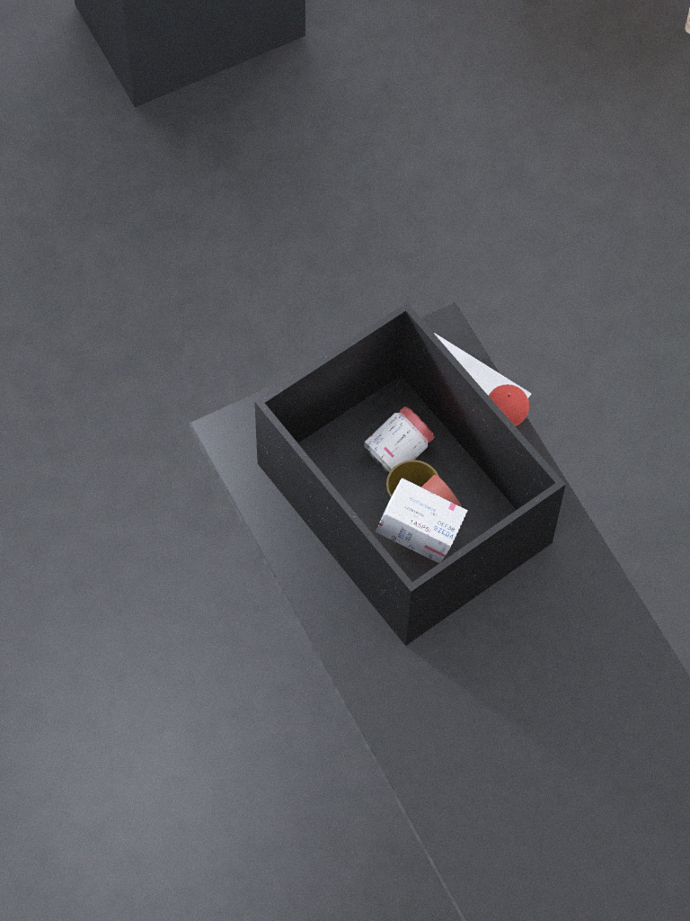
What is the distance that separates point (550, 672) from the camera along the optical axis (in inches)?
146.23

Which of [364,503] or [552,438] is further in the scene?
[552,438]

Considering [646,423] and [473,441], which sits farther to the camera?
[646,423]

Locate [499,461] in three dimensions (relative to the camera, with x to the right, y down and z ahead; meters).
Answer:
(0.248, 0.002, 3.771)

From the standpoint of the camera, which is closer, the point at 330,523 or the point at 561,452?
the point at 330,523

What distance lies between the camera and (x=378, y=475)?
3.858 meters

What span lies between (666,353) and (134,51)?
1.296 meters

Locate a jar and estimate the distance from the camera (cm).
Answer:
(399,440), 379.3 cm

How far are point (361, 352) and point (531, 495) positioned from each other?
0.354 meters

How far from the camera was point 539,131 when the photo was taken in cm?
517.6

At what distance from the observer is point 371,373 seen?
12.643ft

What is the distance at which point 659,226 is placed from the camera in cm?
507.3

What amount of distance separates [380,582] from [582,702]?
374 millimetres

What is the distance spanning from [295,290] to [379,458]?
1257 mm

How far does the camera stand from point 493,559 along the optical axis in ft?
12.060

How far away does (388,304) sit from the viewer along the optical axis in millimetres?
4978

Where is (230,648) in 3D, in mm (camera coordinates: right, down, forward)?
(-225, 370, 4628)

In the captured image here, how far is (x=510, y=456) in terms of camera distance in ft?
12.191
